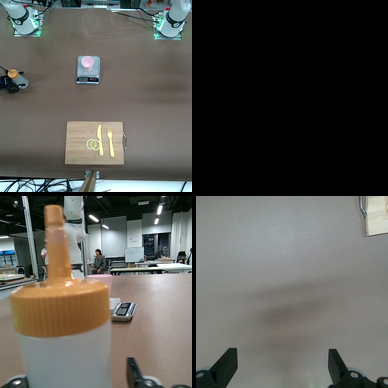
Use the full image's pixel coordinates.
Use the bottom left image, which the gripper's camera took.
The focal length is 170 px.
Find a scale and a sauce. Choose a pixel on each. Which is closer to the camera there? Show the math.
Scale: pixel (124, 311), depth ≈ 49.6 cm
Sauce: pixel (62, 327), depth ≈ 8.5 cm
Compare the depths: 8.5 < 49.6
Answer: sauce
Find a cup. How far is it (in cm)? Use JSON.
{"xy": [107, 280], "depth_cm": 50.1}
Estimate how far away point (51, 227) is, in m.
0.097
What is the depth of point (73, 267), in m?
1.101
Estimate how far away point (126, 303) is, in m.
0.569
